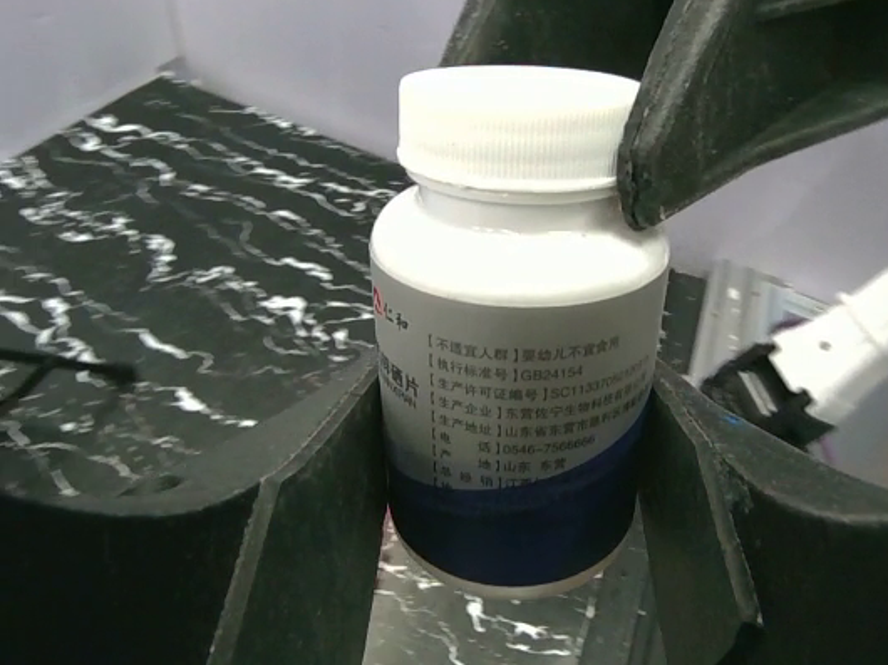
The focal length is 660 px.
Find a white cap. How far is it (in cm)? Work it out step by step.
Pixel: (485, 128)
Edges: (400, 125), (623, 131)
Span in pixels = sqrt((623 - 400)^2 + (131 - 125)^2) = 223 px
Physical span ≈ 3.2 cm
Depth = focal length * physical span / span in pixels = 660 * 3.2 / 223 = 9.5 cm
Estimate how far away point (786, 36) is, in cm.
10.6
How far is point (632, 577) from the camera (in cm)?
50.9
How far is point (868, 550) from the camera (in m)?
0.048
